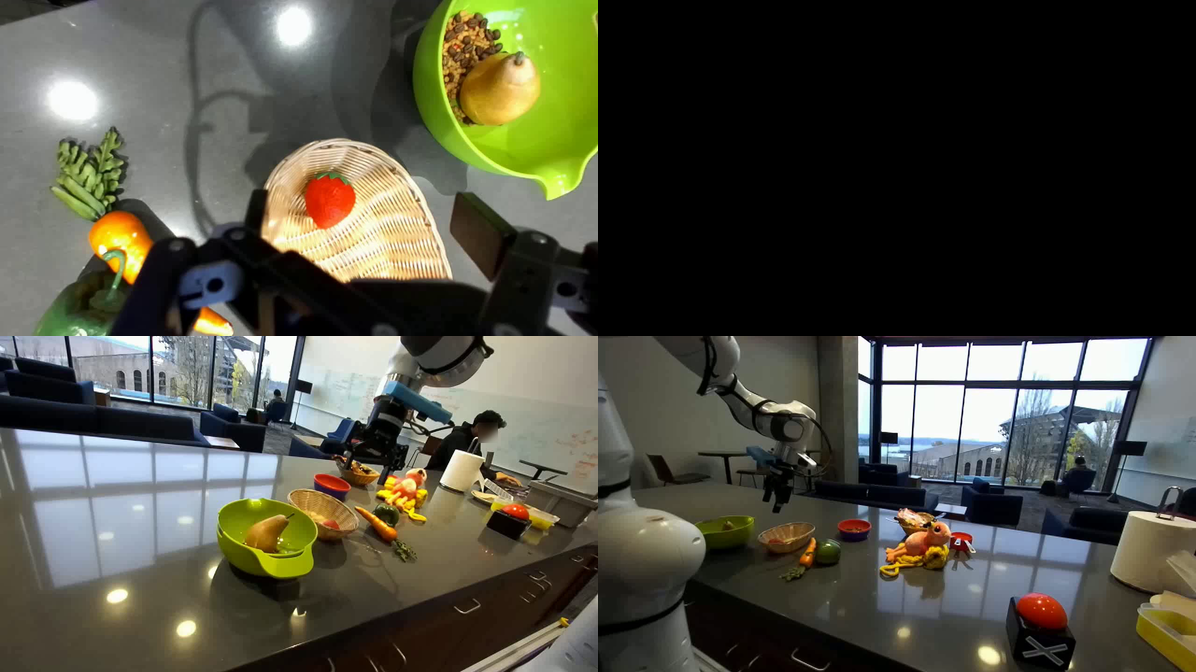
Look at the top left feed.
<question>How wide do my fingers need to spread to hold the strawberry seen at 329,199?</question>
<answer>1.8 inches</answer>
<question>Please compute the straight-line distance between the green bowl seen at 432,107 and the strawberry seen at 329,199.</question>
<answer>4.6 inches</answer>
